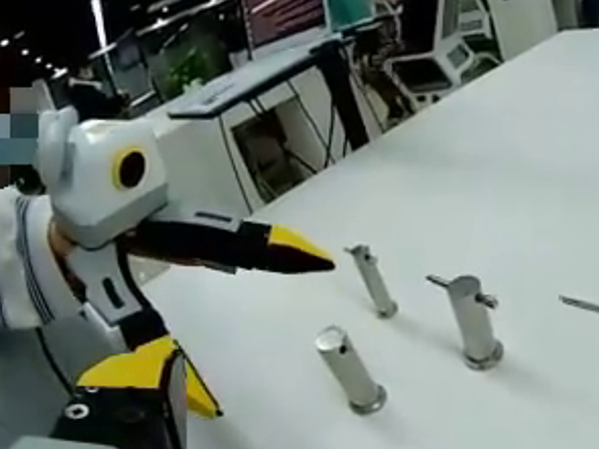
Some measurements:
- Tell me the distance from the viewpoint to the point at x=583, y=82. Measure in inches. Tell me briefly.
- Relative to the camera, the point at x=583, y=82 sits at a depth of 22.3 inches.
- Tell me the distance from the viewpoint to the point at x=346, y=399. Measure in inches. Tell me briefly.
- Relative to the camera, the point at x=346, y=399 sits at a depth of 10.9 inches.
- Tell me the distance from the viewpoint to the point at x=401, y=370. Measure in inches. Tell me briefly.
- Relative to the camera, the point at x=401, y=370 sits at a depth of 10.9 inches.
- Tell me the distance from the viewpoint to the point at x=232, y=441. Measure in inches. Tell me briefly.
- Relative to the camera, the point at x=232, y=441 sits at a depth of 11.0 inches.
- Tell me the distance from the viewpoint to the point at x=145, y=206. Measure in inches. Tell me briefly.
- Relative to the camera, the point at x=145, y=206 sits at a depth of 10.8 inches.
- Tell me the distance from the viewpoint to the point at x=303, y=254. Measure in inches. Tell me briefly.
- Relative to the camera, the point at x=303, y=254 sits at a depth of 11.6 inches.
